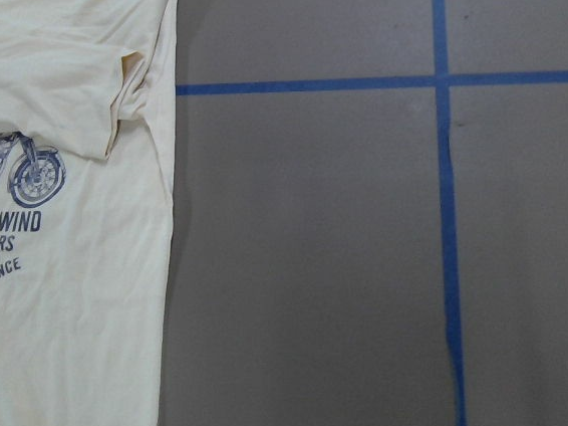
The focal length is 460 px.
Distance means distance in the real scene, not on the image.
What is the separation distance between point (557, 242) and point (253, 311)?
210 mm

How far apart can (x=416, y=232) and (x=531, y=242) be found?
0.243ft

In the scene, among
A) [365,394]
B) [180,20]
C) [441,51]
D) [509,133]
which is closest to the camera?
[365,394]

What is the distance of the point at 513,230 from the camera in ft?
1.030

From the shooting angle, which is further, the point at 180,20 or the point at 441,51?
the point at 180,20

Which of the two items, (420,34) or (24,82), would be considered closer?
(420,34)

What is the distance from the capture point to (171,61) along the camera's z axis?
0.395m

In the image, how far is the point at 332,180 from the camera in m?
0.344

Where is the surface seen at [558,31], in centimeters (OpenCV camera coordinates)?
(20.8, -13.8, 34.9)

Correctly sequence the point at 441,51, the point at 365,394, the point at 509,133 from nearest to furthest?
the point at 365,394 < the point at 509,133 < the point at 441,51

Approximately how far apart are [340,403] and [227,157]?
19.6 centimetres

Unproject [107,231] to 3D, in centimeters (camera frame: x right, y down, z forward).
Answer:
(-13.6, 1.4, 36.0)

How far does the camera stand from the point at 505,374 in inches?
11.45

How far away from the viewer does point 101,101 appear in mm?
387

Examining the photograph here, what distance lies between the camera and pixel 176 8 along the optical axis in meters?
0.414

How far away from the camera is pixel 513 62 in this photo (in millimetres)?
347

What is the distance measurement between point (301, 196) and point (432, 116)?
0.376 ft

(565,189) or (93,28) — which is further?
(93,28)

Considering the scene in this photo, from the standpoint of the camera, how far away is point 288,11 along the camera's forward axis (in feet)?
1.289

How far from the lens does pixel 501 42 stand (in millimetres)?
354

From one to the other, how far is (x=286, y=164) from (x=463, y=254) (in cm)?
14.2

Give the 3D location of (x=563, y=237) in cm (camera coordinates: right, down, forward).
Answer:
(18.6, 1.6, 30.8)

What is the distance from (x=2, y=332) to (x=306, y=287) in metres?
0.231
